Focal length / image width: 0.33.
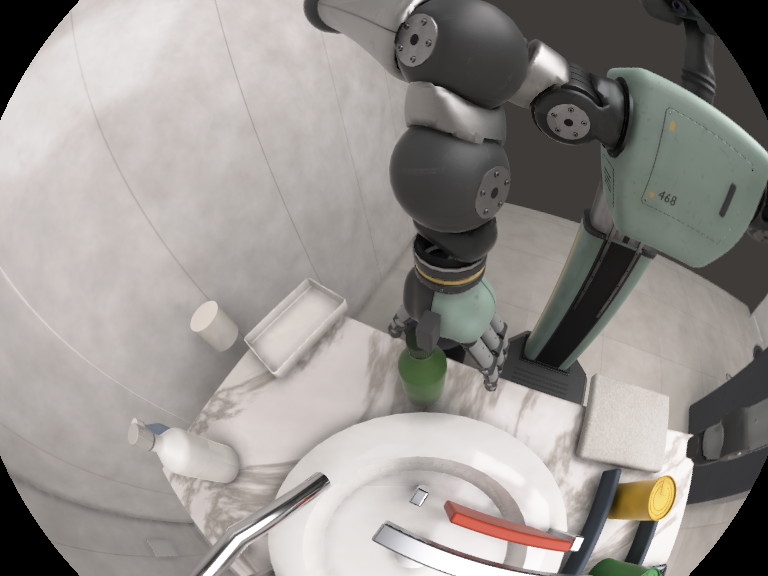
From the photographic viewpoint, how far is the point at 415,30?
0.247 feet

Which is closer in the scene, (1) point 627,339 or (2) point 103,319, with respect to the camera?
(2) point 103,319

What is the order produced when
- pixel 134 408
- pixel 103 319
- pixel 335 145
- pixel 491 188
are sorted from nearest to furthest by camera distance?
pixel 491 188 < pixel 103 319 < pixel 134 408 < pixel 335 145

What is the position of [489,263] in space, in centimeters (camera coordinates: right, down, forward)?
(75.6, -17.6, 169.8)

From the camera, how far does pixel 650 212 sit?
21.3 cm

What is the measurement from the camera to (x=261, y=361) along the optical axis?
496 mm

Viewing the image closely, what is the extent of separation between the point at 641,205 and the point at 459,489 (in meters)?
0.489

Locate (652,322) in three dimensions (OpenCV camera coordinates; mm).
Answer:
(1931, 248, 1062)

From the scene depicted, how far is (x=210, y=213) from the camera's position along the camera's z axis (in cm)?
64.0

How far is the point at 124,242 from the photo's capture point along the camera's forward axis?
415 millimetres

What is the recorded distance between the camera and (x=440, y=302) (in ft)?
0.655

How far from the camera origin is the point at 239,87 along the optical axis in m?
0.533

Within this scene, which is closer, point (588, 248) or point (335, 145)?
point (588, 248)

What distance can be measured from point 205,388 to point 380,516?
2.823ft

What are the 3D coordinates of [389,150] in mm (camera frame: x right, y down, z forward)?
(33, -825, 1362)

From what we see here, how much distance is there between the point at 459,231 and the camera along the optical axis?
0.147 meters

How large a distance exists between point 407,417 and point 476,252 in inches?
11.23

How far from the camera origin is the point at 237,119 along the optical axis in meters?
0.587

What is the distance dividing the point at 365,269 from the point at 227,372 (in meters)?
0.981

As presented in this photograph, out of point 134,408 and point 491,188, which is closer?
point 491,188

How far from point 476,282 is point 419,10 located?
18.4 centimetres

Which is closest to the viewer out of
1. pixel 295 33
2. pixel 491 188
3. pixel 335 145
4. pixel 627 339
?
pixel 491 188

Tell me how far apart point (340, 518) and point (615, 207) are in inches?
24.78
